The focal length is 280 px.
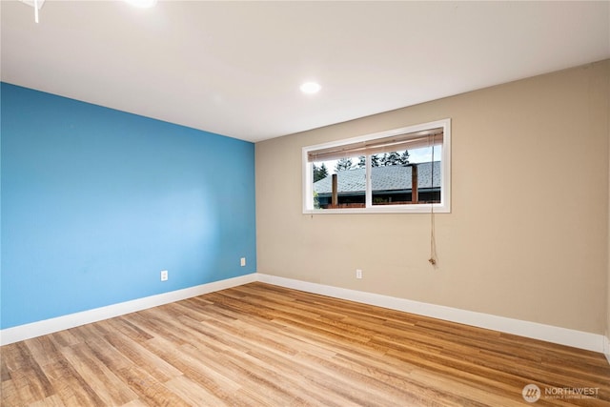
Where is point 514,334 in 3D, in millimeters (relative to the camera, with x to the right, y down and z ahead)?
(1927, 1203, 2586)

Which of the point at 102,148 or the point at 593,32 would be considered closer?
the point at 593,32

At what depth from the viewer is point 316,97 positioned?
2945 mm

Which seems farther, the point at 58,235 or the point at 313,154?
the point at 313,154

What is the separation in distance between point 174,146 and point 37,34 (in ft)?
6.55

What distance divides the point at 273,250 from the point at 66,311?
8.57 ft

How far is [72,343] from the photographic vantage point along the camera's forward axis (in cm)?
254

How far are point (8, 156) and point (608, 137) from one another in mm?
5133

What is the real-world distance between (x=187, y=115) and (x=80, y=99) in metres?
1.05

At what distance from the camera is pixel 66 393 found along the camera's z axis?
1.85 metres

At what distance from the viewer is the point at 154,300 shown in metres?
3.54

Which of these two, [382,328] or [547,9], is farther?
[382,328]

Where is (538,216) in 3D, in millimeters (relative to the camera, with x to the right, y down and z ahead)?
(2071, 119, 2494)

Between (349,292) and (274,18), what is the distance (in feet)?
10.3

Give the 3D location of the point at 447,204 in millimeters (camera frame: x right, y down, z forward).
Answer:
(1505, 10, 2965)

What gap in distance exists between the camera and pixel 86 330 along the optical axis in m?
2.83

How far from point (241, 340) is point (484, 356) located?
204cm

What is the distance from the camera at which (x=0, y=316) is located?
2.51 metres

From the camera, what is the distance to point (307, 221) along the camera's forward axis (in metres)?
4.19

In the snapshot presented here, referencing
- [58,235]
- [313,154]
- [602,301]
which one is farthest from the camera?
[313,154]

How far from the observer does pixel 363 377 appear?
1978 mm

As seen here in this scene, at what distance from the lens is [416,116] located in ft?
10.4

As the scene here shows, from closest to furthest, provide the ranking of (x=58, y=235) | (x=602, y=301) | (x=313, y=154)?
(x=602, y=301)
(x=58, y=235)
(x=313, y=154)
